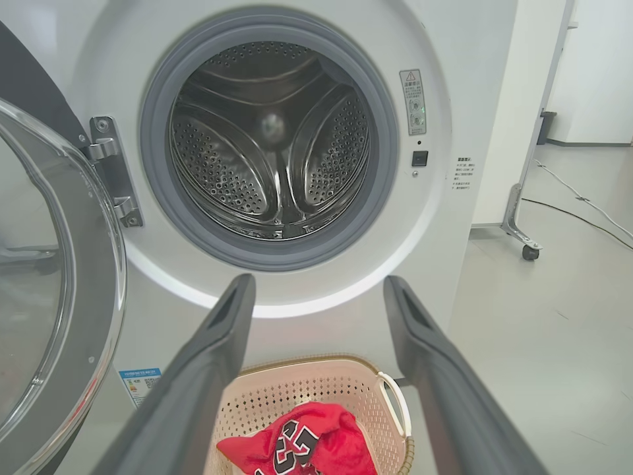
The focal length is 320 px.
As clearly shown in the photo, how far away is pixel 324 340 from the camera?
540 millimetres

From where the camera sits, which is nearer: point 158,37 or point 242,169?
point 158,37

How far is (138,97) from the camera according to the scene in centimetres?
38.0

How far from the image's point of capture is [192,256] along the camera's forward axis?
47.0cm

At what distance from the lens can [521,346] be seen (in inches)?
29.15

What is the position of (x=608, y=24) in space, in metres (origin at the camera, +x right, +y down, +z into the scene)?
(2.373, -1.742, 2.493)

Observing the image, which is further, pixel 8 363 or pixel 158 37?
pixel 158 37

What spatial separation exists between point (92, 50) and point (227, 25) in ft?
0.473

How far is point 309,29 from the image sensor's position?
36.7cm

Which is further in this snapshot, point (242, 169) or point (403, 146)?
point (242, 169)

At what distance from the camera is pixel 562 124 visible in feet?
9.459

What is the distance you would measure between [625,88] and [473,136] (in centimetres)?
361.1

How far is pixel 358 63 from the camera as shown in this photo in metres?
0.388

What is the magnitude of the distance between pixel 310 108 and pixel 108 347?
0.608m

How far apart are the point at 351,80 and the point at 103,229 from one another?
1.048ft

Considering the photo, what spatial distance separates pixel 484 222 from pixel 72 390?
1.289 metres

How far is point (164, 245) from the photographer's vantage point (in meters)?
0.457

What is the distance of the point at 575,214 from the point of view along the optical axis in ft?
4.952

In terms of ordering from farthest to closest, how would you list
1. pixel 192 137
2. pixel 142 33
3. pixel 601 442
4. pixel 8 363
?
pixel 192 137 → pixel 601 442 → pixel 142 33 → pixel 8 363

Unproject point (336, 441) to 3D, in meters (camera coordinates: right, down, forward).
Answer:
(0.027, 0.276, 0.417)

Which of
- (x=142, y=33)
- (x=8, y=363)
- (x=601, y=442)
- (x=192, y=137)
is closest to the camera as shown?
(x=8, y=363)

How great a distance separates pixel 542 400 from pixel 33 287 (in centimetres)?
82.1

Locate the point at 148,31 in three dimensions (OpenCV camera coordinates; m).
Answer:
(-0.180, -0.221, 0.354)
